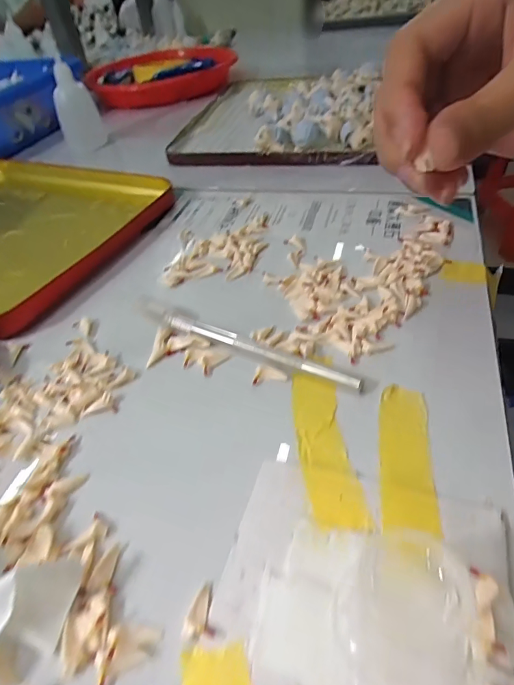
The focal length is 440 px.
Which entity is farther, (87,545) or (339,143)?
(339,143)

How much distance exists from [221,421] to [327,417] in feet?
0.161

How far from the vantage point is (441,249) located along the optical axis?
0.277m

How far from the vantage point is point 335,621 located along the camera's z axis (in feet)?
0.438

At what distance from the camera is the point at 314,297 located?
0.253 m

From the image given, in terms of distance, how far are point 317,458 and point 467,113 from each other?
14.1 centimetres

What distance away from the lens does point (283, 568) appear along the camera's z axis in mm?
148

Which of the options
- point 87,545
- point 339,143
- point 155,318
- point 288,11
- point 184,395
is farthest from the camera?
point 288,11

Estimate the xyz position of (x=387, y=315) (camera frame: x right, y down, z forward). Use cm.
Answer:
(6.9, -1.4, 23.3)

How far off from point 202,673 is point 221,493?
6.0cm

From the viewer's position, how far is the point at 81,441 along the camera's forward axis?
7.91 inches

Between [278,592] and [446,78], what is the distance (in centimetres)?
20.4

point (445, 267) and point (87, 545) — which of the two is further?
point (445, 267)

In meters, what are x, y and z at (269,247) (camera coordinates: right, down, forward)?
(0.009, -0.066, 0.306)

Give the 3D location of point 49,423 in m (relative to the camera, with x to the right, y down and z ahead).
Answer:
(-0.098, 0.038, 0.207)

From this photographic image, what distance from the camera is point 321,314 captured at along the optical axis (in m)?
0.246

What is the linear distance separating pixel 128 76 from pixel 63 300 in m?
0.514

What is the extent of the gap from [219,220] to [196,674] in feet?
0.948

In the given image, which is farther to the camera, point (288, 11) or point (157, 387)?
point (288, 11)

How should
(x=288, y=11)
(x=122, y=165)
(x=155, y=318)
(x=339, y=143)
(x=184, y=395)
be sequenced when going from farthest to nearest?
1. (x=288, y=11)
2. (x=122, y=165)
3. (x=339, y=143)
4. (x=155, y=318)
5. (x=184, y=395)

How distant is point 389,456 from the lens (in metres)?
0.178

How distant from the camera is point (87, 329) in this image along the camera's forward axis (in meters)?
0.257

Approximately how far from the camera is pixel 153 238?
32.9 centimetres
